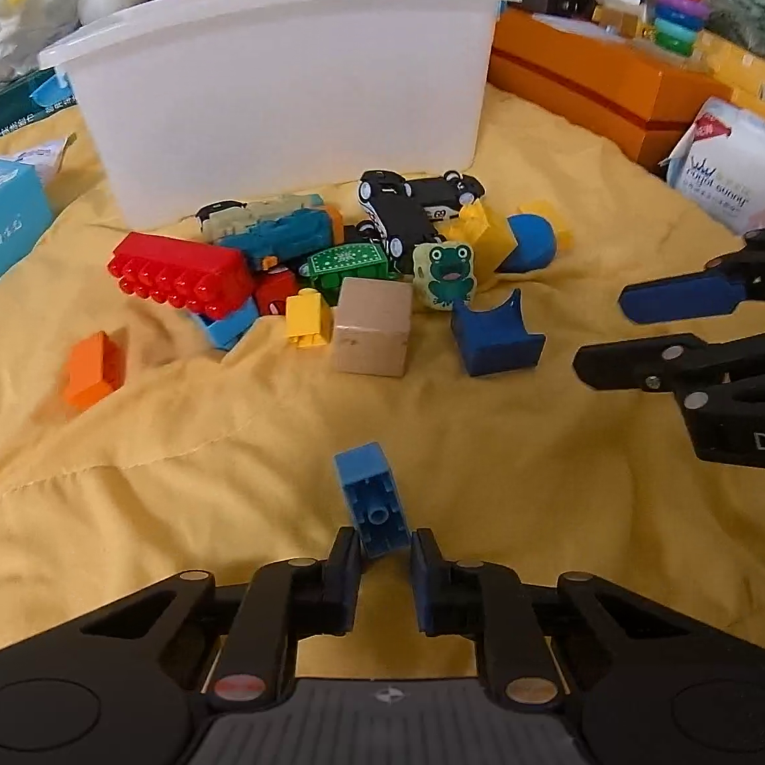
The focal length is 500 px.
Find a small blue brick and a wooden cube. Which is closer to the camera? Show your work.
Small blue brick: pixel (372, 503), depth: about 14.3 cm
Wooden cube: pixel (372, 334), depth: about 17.8 cm
Comparison: 14.3 < 17.8
Closer: small blue brick
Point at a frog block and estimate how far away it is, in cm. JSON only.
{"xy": [445, 275], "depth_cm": 20.3}
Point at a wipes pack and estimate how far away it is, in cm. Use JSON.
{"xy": [736, 172], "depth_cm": 23.7}
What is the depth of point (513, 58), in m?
0.362
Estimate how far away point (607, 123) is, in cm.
31.6
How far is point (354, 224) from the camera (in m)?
0.250
